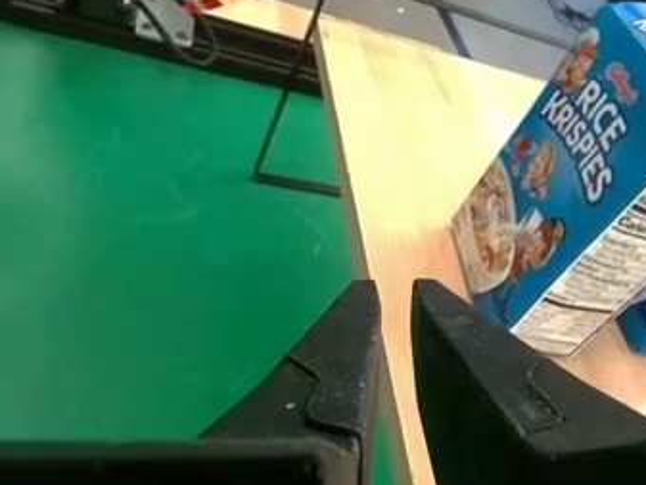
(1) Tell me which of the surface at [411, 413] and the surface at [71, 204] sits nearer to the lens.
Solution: the surface at [411, 413]
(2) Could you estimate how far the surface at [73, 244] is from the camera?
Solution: 39.5cm
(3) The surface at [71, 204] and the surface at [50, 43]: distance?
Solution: 18.5cm
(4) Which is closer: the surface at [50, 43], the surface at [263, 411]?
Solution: the surface at [263, 411]
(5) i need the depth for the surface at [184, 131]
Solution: 50.2cm
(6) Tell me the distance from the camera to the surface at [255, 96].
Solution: 56.7cm
